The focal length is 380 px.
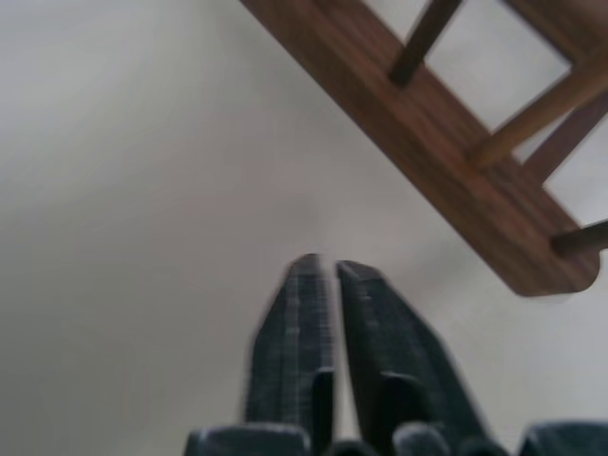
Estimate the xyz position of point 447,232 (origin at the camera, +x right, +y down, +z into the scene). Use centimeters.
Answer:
(5.7, 0.2, 14.3)

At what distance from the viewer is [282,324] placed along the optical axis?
0.221ft

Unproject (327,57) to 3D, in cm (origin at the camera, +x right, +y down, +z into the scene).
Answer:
(1.0, -6.1, 13.3)

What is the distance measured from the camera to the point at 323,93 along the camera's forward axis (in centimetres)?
14.5

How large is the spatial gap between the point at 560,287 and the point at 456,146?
0.194ft

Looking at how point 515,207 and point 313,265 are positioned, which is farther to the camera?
point 515,207

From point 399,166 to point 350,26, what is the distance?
0.170ft

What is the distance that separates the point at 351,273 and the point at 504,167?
0.252 ft

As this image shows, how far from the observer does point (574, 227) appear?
0.124 meters

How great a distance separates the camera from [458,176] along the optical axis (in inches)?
4.86

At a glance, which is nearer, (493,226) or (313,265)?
(313,265)

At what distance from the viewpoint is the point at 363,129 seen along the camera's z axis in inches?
5.24

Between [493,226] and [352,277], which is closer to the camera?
[352,277]

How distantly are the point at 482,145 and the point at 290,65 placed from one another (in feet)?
0.253

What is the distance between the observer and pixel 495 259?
13.3 centimetres

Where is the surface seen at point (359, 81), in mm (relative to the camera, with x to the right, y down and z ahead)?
(20, -50, 127)

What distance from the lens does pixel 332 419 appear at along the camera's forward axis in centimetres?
6.3

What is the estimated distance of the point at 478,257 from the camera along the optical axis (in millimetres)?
143

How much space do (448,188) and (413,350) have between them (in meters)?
0.077

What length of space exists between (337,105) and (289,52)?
1.16 inches

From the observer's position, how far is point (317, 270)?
8.3cm
